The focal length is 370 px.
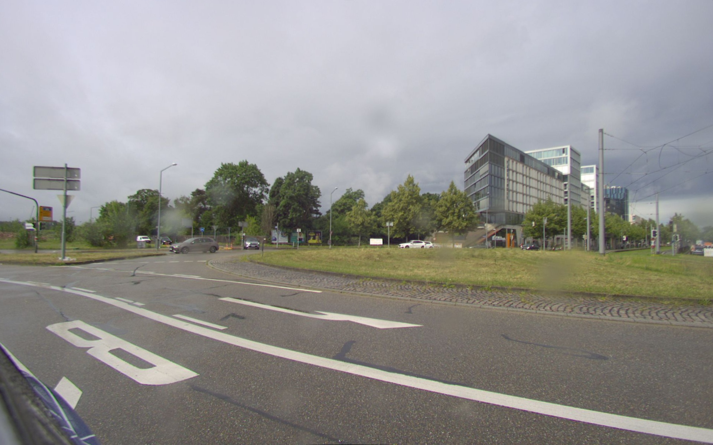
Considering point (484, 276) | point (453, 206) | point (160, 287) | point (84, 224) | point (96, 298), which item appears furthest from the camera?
point (453, 206)

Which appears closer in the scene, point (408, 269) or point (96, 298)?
point (96, 298)

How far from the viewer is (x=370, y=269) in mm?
14313

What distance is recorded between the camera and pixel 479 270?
13674 mm

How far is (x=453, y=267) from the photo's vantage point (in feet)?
49.5

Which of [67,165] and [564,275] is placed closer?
[564,275]

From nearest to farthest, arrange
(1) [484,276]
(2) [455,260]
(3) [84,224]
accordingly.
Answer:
1. (1) [484,276]
2. (2) [455,260]
3. (3) [84,224]

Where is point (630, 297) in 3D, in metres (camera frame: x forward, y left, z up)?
(7.96, -6.01, -1.60)

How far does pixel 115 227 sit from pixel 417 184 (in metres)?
48.7

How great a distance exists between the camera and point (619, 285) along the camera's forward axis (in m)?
9.49

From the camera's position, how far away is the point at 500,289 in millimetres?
9164

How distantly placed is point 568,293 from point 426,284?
3.33 metres

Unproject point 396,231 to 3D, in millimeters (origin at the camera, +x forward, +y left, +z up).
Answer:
(66351, -8191, -1774)

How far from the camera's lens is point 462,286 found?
9.57 metres

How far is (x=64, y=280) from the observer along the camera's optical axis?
12499mm

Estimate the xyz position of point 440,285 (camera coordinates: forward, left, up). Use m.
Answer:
(9.98, -2.40, -1.69)

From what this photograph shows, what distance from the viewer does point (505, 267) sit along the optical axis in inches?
600

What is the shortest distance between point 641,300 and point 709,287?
12.0 ft

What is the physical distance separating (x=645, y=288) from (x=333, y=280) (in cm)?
808

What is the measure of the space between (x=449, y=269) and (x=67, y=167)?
65.6 ft

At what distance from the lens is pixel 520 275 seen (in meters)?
11.9

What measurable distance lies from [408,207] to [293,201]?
885 inches

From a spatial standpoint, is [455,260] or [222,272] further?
[455,260]
